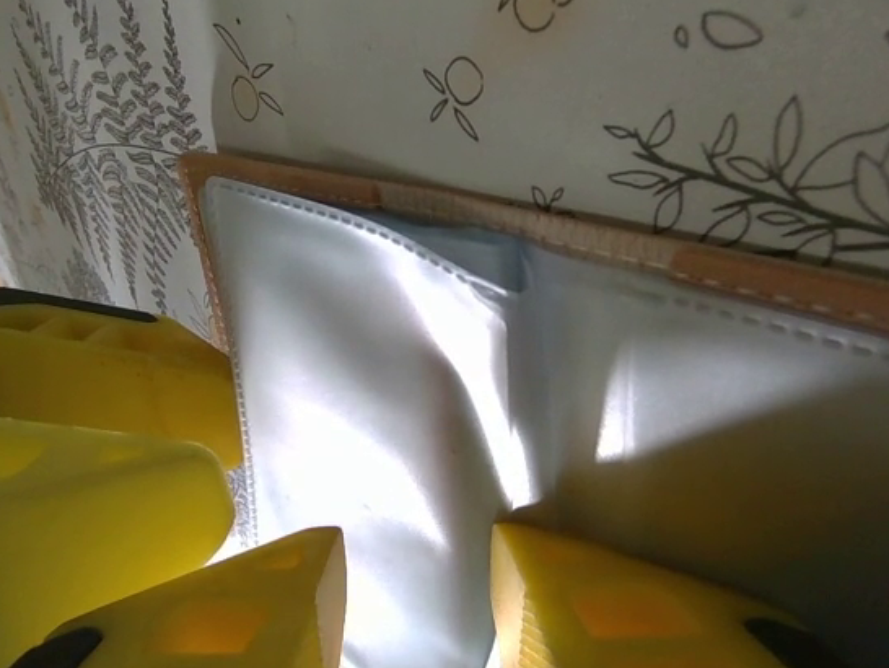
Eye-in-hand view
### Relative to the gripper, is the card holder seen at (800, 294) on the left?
no

